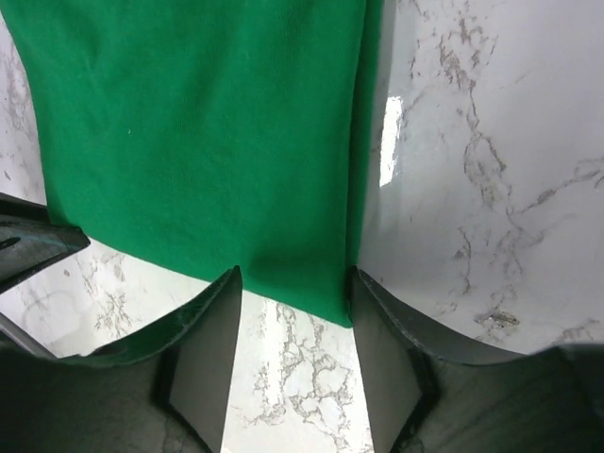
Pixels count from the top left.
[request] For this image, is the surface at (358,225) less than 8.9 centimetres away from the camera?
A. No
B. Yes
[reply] A
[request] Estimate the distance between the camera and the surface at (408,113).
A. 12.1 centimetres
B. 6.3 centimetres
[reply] A
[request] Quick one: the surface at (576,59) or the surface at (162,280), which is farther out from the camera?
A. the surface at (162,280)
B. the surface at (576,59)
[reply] A
